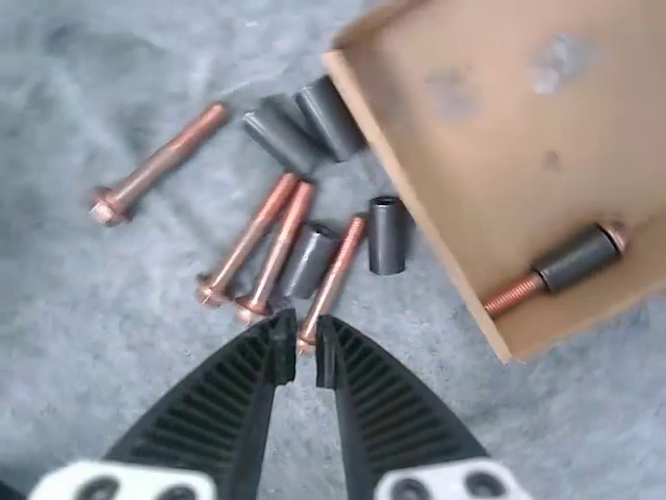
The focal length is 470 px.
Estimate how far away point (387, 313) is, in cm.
25.7
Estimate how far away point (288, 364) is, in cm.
11.8
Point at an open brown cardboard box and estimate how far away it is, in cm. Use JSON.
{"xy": [489, 146], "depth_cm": 22.8}
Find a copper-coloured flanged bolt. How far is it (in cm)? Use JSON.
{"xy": [333, 271], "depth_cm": 23.7}
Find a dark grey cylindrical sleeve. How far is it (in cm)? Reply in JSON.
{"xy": [385, 234], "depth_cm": 22.7}
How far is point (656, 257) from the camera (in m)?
0.221
